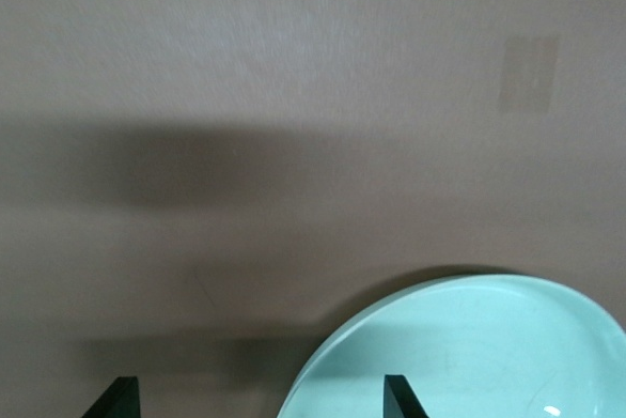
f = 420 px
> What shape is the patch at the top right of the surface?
Roughly rectangular
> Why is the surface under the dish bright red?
The surface isn't bright red; it's a dull greyish brown.
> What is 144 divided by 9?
16
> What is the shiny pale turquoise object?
It looks like a plate or shallow dish.
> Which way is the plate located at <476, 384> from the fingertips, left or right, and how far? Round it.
Right 10 centimeters.
